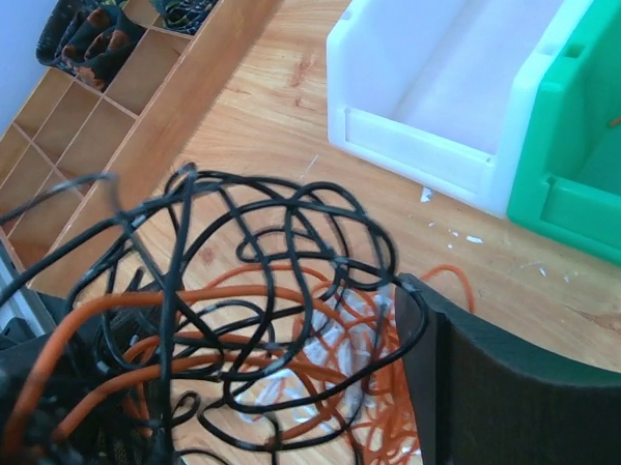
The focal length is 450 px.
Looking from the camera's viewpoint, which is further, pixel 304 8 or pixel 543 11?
pixel 304 8

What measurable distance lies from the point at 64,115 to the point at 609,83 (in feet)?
1.647

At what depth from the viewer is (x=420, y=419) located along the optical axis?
0.120 meters

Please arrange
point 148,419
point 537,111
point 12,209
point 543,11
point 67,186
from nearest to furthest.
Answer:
point 148,419
point 537,111
point 543,11
point 67,186
point 12,209

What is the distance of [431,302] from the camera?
4.55 inches

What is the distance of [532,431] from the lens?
62 millimetres

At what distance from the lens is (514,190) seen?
199 mm

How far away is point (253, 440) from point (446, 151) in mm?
201

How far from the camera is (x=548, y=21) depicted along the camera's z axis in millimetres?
268

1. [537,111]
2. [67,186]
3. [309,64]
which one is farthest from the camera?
[67,186]

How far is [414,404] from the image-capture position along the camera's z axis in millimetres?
128

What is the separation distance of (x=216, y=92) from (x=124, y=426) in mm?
361

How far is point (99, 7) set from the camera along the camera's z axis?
46.1cm

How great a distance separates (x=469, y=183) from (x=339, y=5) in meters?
0.237

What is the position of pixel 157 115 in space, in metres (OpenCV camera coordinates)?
(-0.134, -0.102, 0.386)

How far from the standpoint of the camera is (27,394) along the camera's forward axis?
6.7 cm

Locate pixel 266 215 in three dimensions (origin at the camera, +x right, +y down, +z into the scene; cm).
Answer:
(-3.2, -1.2, 33.0)

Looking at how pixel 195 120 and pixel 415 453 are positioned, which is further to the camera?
pixel 195 120

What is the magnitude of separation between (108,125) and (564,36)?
1.333ft

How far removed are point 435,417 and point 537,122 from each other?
131mm

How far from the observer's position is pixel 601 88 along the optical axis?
0.634 feet

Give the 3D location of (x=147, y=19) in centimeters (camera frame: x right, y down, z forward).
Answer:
(-18.5, -24.2, 49.9)

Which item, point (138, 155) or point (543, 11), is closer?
point (543, 11)
